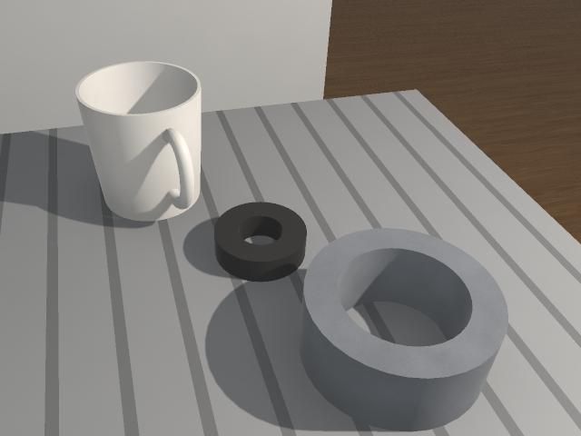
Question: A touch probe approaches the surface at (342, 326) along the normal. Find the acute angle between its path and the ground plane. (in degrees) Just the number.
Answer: 90

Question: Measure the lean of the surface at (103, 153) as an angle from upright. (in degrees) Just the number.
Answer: 4

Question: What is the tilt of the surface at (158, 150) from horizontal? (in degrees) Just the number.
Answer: 87

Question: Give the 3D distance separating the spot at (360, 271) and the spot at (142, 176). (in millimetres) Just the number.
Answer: 170

